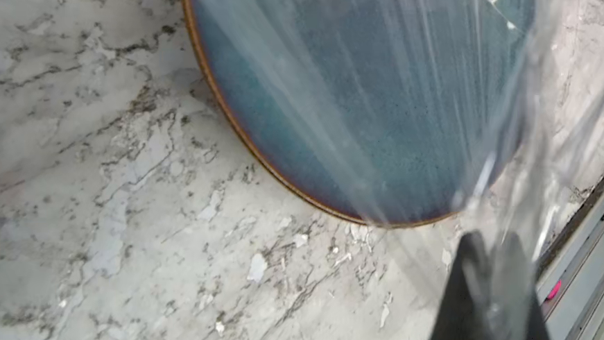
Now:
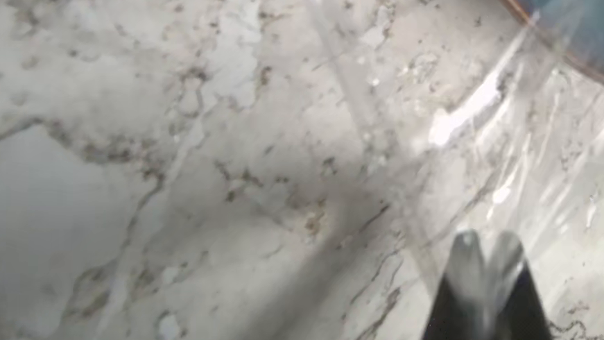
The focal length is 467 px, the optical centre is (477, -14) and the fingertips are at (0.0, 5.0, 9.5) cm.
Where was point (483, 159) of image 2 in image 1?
[291, 286]
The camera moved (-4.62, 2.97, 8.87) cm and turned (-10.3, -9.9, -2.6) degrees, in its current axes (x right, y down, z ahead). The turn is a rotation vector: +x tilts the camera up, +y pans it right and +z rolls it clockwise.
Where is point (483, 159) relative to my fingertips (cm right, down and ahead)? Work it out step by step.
Same point in image 1: (291, 286)
Lens distortion: small
Corrected for the turn = (291, 286) rotated by (10.3, 9.9, 2.6) degrees = (381, 162)
Disparity in x = 381 - 483 = -102 px
Pixels from centre = 381 - 477 = -96 px
Depth = (focal length * move right - pixels from centre * move ahead) / disparity = (467 * (-4.62) - (-96) * 8.87) / (-102) = (-2157.54 - (-851.52)) / (-102) = -1306.02 / (-102) = 12.8 cm
Right of the camera ~ 0.1 cm
Down from the camera ~ 4.4 cm
From the fingertips = (right, down, depth) - fingertips = (0.1, 4.4, 12.8) - (0.0, 5.0, 9.5) = (0.1, -0.6, 3.3) cm
Would the fingertips close on that exact spot? no
